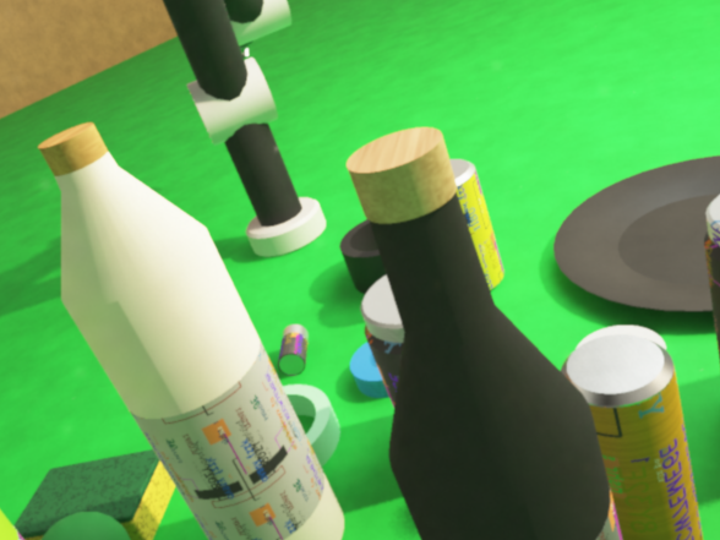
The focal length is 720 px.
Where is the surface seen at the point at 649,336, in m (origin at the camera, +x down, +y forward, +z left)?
(0.049, 0.540, -0.214)

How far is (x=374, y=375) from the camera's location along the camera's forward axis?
0.610m

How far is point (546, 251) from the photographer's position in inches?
28.59

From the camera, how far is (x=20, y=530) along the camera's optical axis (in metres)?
0.559

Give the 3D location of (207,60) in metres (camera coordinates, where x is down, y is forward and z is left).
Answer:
(-0.232, 0.797, 0.169)

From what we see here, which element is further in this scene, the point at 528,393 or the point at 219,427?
the point at 219,427

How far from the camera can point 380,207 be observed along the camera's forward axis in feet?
0.699

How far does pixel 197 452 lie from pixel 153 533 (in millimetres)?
181

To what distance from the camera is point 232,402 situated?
41.2 centimetres

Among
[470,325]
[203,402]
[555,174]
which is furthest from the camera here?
[555,174]

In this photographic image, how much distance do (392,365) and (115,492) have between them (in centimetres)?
25.4

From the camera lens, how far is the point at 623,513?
37.4 cm

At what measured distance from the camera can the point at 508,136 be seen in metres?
1.022

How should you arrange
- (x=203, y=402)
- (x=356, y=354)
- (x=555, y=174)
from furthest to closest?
(x=555, y=174)
(x=356, y=354)
(x=203, y=402)

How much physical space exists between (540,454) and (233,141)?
27.87 inches

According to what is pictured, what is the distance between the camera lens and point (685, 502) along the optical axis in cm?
37.2

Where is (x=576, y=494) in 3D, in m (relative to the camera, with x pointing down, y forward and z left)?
(0.075, 0.244, -0.072)

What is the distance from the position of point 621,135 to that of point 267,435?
66.0 cm

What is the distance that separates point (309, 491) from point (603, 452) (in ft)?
0.633

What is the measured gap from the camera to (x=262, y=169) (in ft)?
2.926

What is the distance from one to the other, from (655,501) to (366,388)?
11.34 inches

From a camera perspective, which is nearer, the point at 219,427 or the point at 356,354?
the point at 219,427
